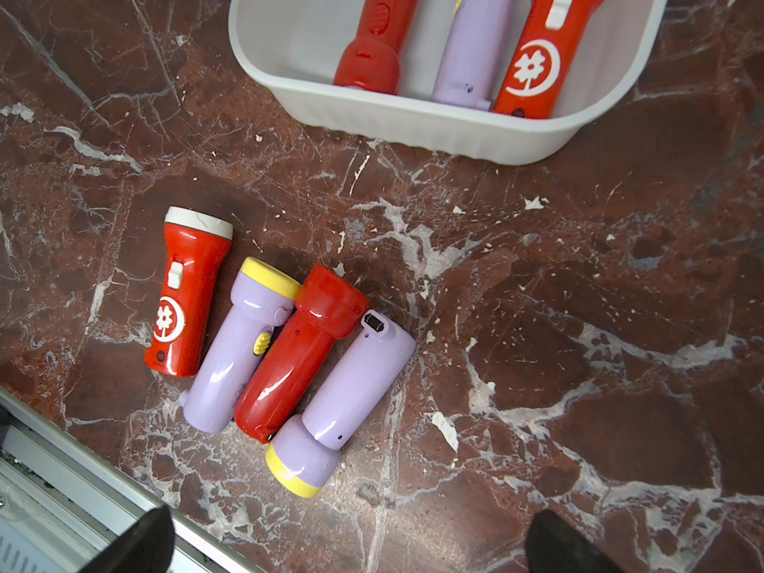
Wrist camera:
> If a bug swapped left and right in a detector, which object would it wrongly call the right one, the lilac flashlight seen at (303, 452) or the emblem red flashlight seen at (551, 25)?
the lilac flashlight
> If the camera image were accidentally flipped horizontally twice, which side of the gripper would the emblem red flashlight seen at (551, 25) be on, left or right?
right
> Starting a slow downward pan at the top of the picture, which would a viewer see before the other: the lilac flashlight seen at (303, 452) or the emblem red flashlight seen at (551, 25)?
the emblem red flashlight
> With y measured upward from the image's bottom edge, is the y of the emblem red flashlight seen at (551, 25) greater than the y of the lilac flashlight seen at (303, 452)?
yes
